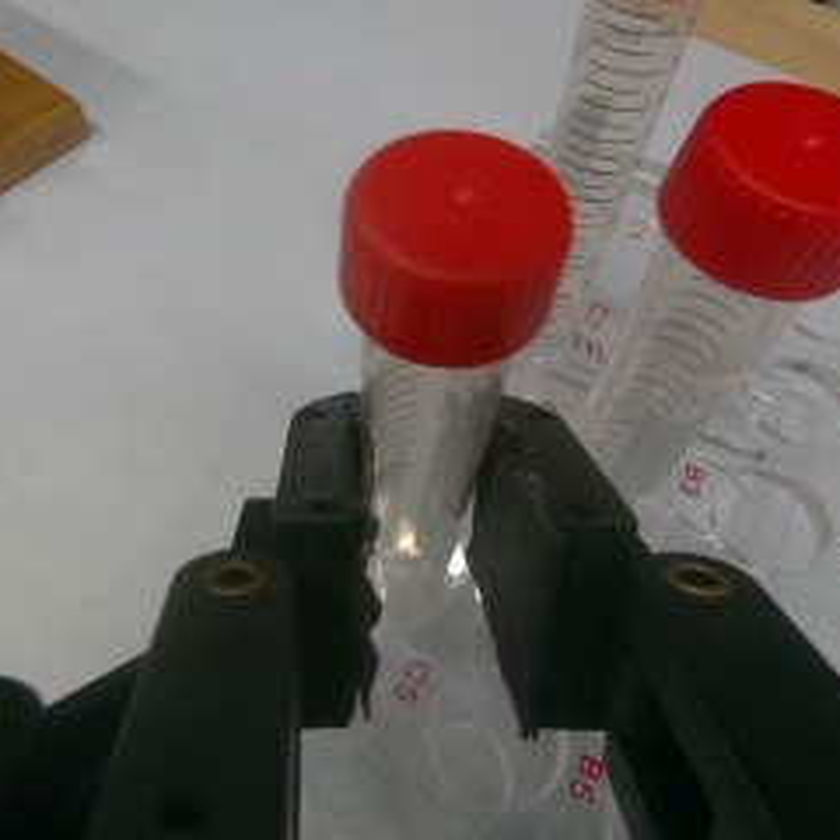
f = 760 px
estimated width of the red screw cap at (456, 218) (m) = 0.016
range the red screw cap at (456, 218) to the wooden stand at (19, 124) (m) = 0.241
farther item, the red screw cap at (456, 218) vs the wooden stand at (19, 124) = wooden stand
